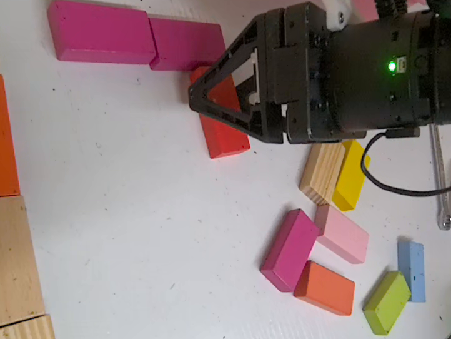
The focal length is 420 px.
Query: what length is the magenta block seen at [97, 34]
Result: 61 millimeters.
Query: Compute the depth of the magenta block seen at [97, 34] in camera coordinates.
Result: 252 millimeters.
